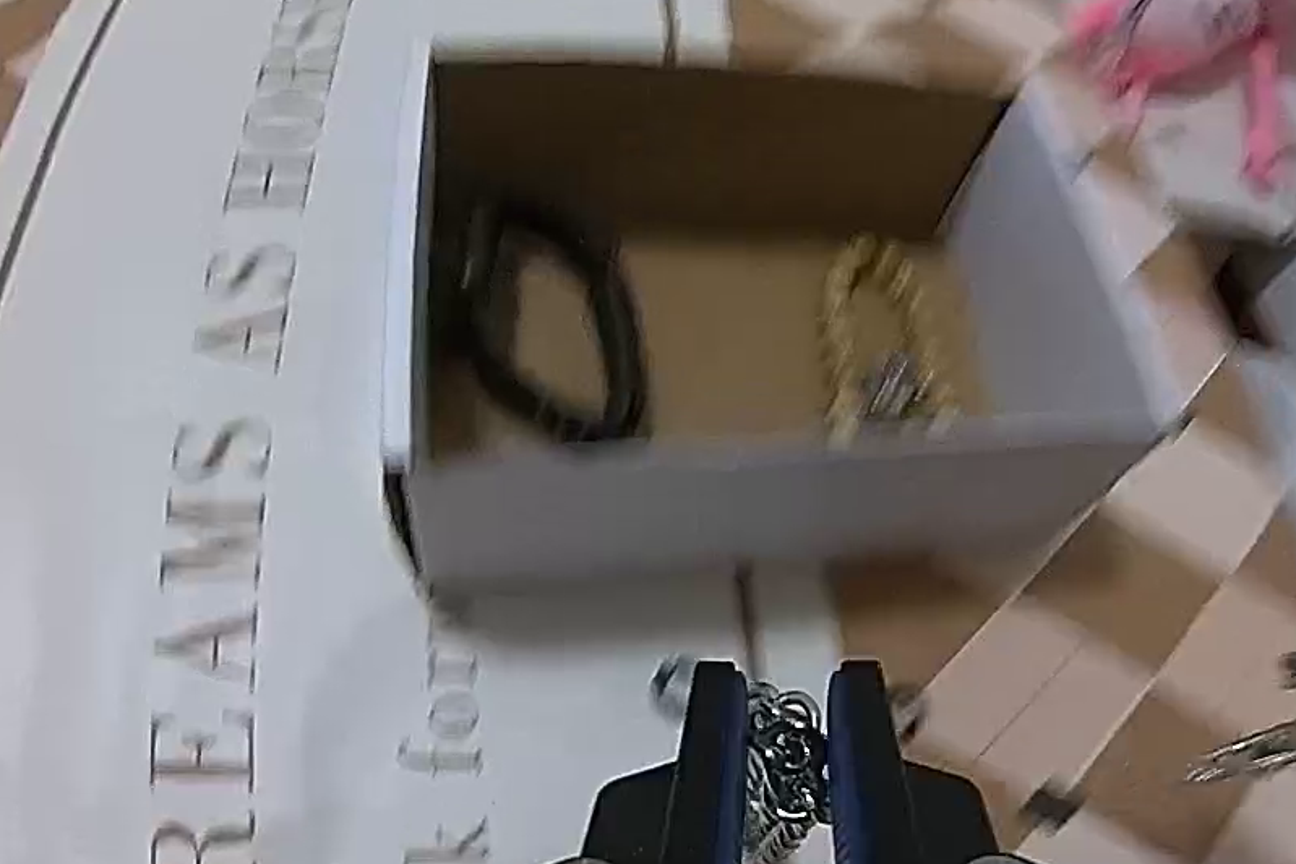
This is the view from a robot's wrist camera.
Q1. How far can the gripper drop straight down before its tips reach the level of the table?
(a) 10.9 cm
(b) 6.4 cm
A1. (a) 10.9 cm

